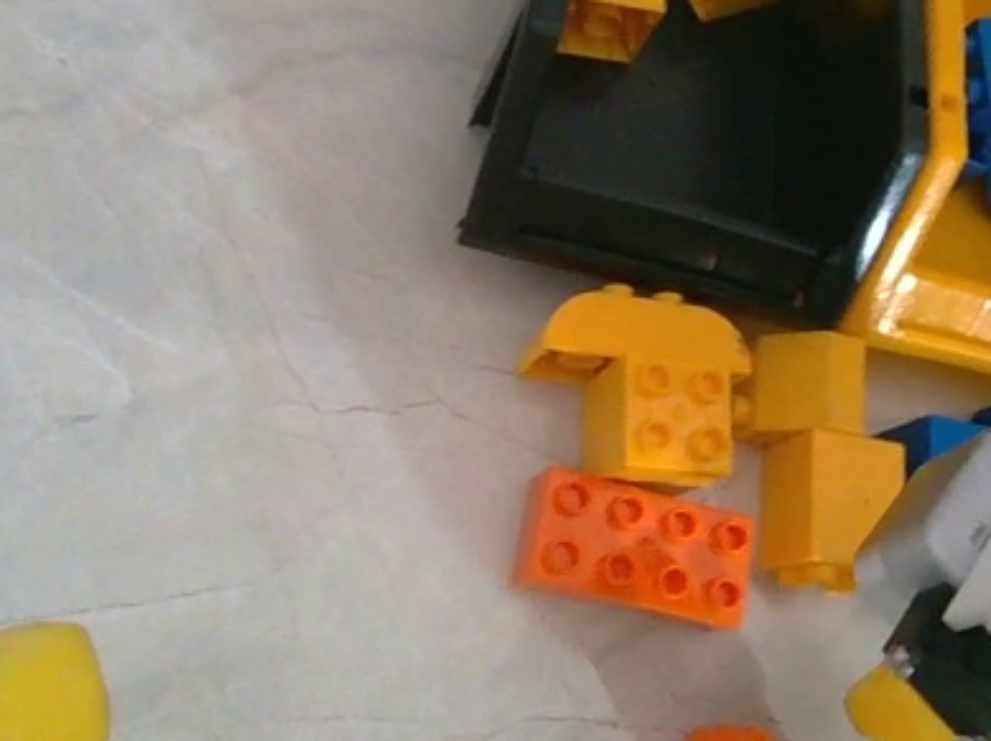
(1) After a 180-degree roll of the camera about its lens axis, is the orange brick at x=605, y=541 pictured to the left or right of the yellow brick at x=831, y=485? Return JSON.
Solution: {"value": "right"}
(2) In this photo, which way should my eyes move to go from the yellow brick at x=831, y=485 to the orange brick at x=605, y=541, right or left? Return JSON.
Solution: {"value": "left"}
